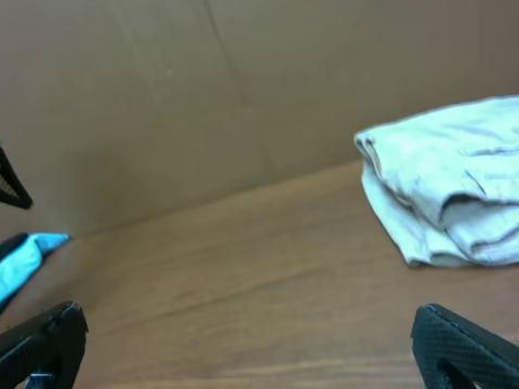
| lateral move to align with the cloth located at (481, 172) | Right by 0.234 metres. |
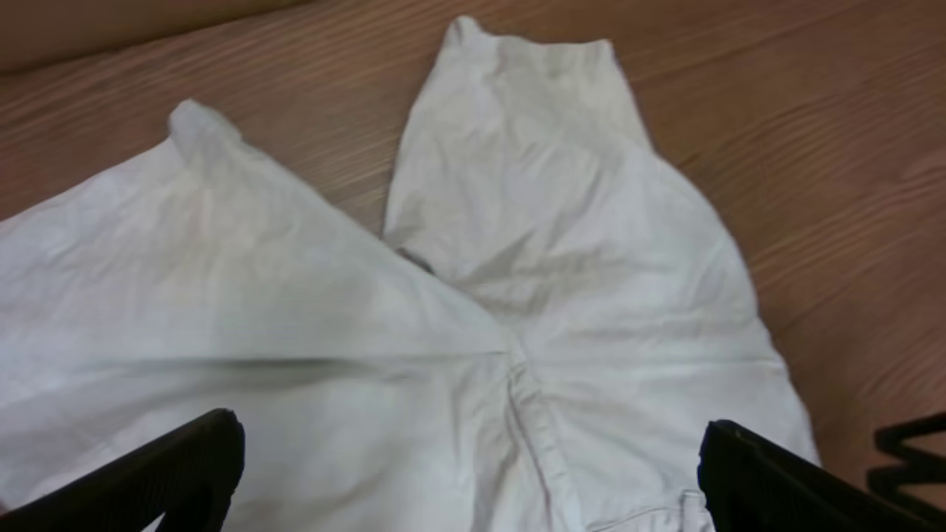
| lateral move to align with the cloth located at (481, 390) | Right by 0.006 metres. |
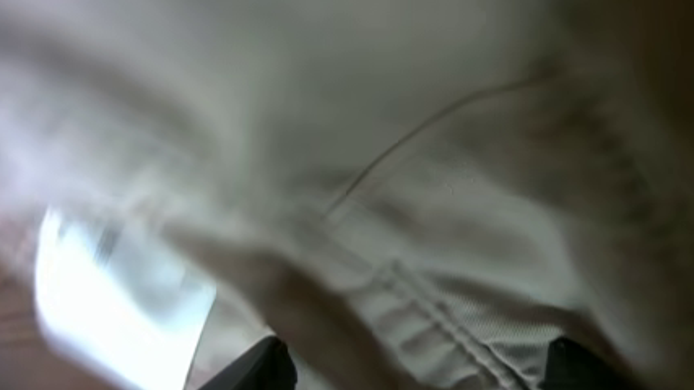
| lateral move to align with the cloth located at (506, 116) | Right by 0.016 metres. |
